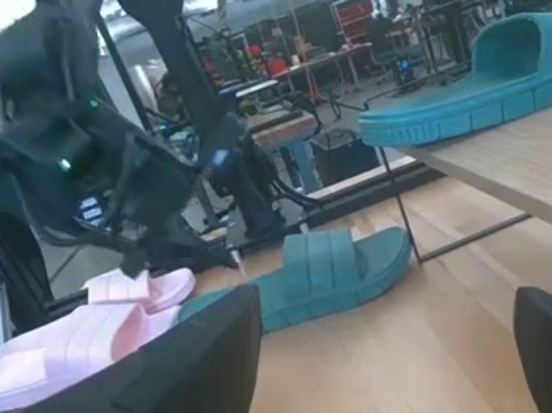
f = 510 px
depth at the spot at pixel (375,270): 51.5cm
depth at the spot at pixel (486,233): 54.7cm
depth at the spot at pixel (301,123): 224.3cm
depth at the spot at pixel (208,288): 70.2cm
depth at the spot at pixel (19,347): 61.7cm
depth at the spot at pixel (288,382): 43.2cm
